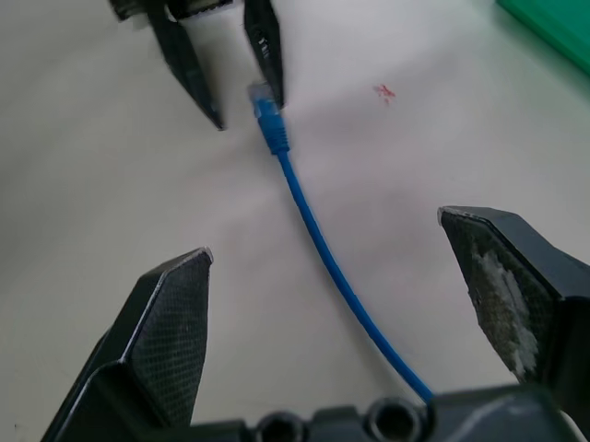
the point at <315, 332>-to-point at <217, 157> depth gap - 0.04 m
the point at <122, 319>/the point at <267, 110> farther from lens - the point at <267, 110>
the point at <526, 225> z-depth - 0.07 m
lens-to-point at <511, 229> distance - 0.07 m
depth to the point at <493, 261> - 0.07 m
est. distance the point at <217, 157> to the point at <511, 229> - 0.14 m
